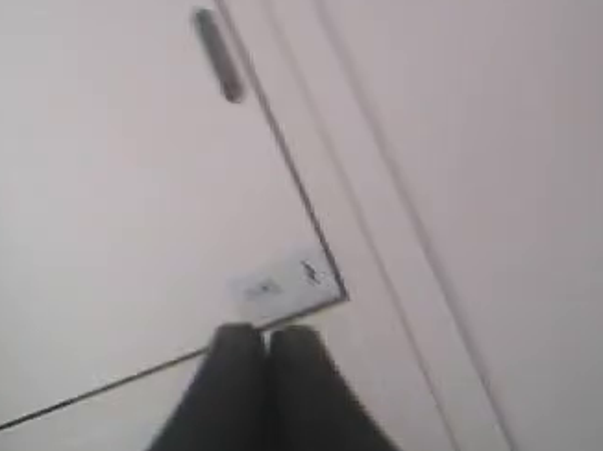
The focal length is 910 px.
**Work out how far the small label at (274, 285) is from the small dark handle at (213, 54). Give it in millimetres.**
342

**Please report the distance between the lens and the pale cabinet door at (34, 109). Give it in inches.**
53.4

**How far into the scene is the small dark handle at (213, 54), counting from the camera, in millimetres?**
1298

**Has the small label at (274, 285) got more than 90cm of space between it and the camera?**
yep

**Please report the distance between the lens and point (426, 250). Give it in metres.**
1.247

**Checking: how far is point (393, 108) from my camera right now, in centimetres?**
125.5

